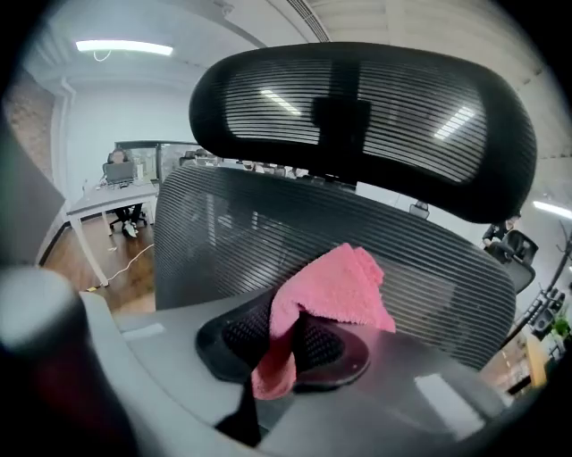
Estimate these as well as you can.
What's the depth of the cloth at (x=332, y=288) in this frame, in centimetres? Return JSON. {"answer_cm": 9.0}
Which one's further back, the surface at (x=203, y=237) or the surface at (x=329, y=327)? Return JSON. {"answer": "surface at (x=203, y=237)"}
The surface at (x=234, y=182) — depth, in centimetres? Return JSON. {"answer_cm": 14.2}
Where along the depth axis is the surface at (x=214, y=214), counting from the camera, in centimetres? Return JSON. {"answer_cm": 14.6}
